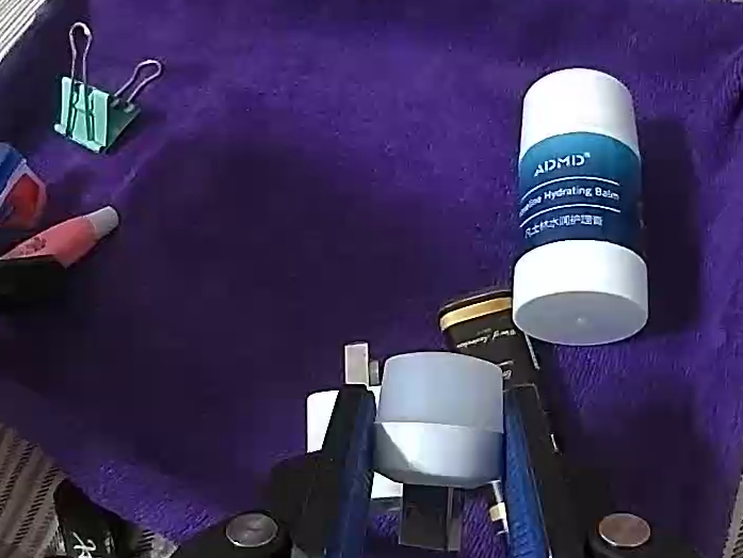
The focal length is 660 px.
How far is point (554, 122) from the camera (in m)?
0.18
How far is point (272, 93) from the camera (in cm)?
25.6
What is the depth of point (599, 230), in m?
0.16
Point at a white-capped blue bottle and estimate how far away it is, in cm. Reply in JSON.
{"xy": [581, 274], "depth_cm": 15.5}
